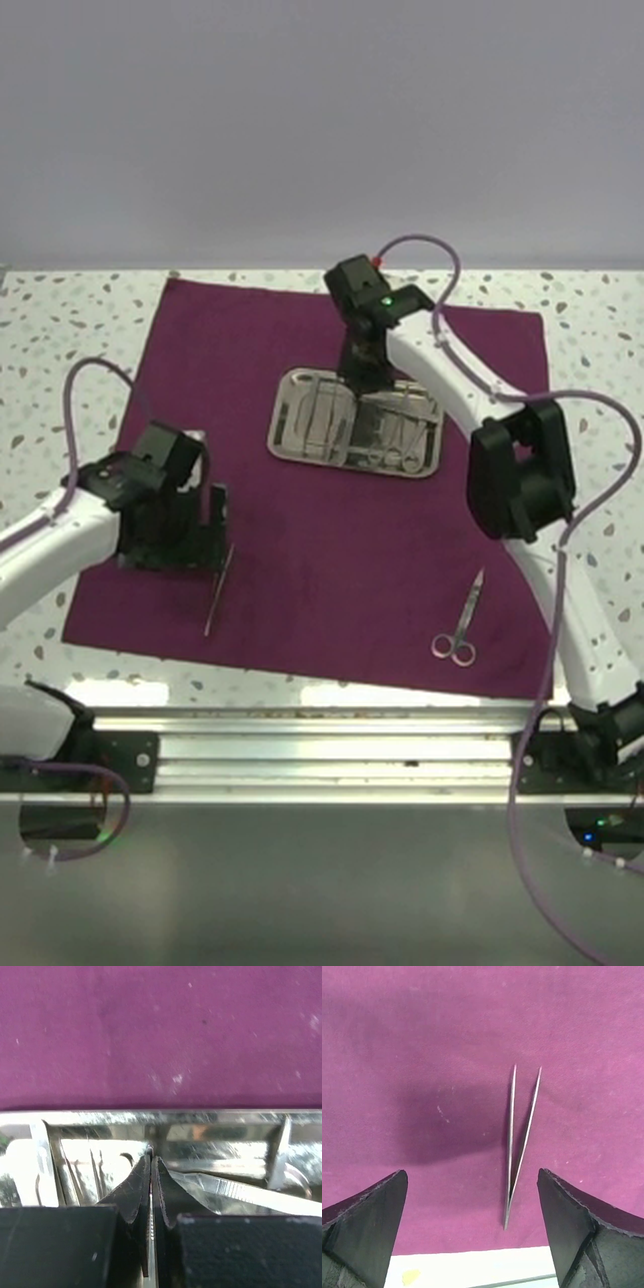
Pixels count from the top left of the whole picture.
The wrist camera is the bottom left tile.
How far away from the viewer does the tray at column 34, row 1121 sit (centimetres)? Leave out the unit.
14.9
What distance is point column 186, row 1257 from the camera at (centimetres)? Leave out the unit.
3.1
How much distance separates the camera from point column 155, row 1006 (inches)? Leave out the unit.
4.9
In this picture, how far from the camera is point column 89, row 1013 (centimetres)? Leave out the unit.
12.8
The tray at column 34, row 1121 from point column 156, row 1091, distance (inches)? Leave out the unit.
2.9
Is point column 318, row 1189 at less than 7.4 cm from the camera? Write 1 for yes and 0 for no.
0
